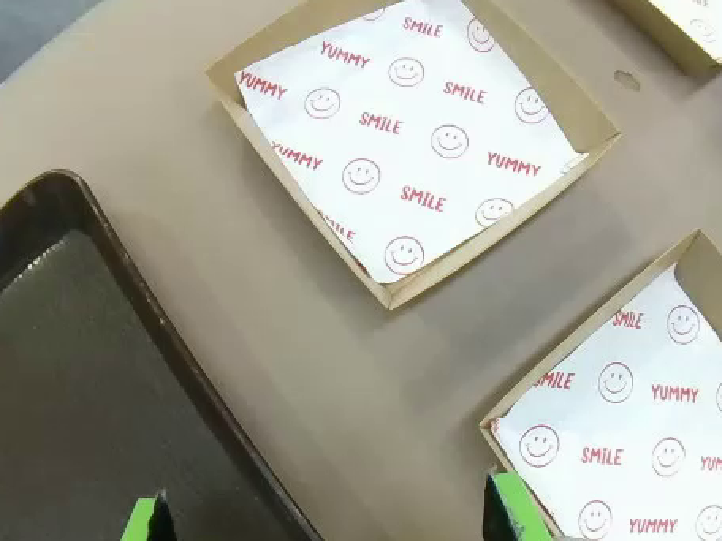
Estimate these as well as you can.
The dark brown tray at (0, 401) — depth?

25cm

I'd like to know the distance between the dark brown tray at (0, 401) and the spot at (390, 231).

21cm

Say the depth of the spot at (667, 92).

27cm

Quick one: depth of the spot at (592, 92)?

27cm

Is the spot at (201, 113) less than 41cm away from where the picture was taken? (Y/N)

Y

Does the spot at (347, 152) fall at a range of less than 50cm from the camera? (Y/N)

Y

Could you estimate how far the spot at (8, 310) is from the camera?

26cm

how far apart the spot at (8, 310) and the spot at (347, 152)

19cm

